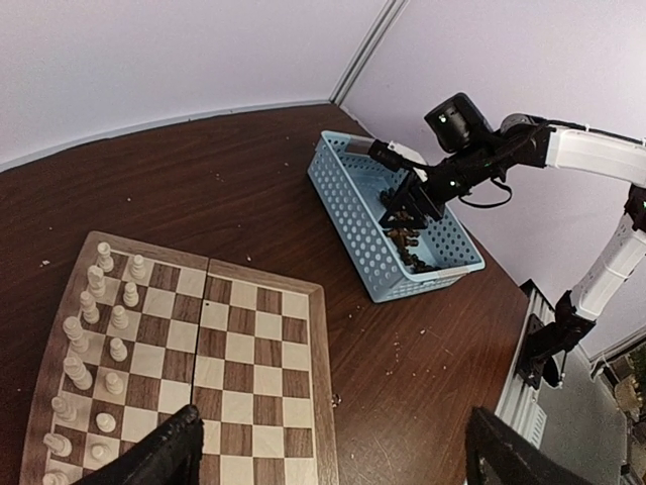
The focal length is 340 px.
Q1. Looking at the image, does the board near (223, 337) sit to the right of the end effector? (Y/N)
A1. N.

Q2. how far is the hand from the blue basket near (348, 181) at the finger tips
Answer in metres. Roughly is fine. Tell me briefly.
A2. 0.43 m in a straight line.

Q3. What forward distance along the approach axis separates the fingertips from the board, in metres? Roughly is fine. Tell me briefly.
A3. 0.19 m or so.

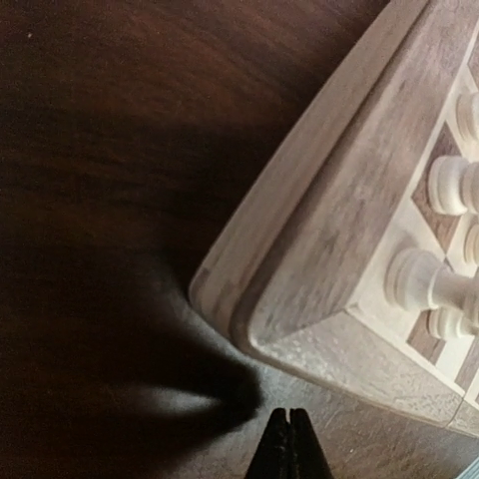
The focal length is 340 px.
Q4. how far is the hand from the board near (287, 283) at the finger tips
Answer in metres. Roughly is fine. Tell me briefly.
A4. 0.05 m in a straight line.

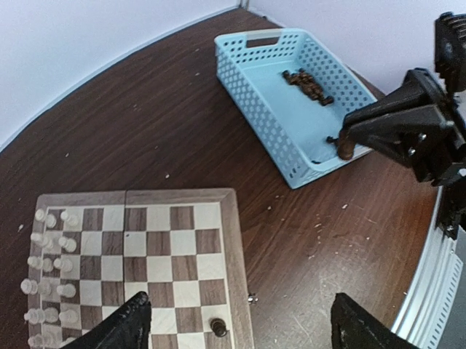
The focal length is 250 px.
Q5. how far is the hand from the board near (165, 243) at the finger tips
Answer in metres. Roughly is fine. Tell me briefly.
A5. 0.20 m in a straight line.

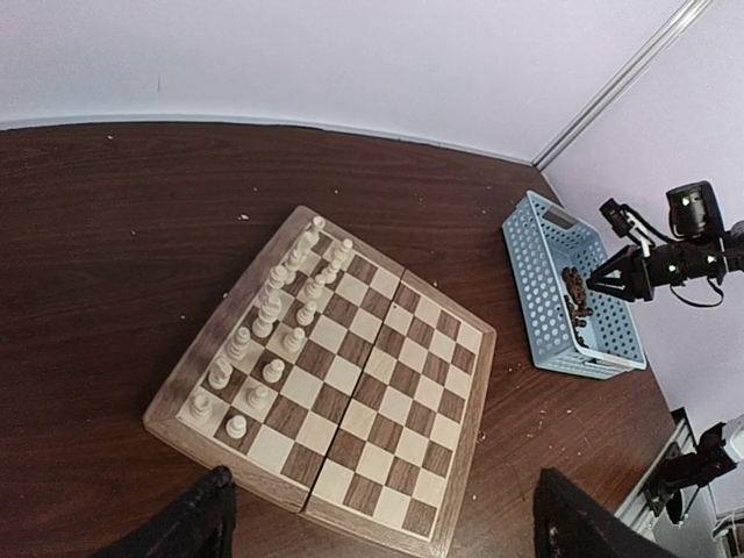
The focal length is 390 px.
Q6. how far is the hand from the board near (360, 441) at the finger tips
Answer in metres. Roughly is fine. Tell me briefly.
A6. 0.25 m in a straight line.

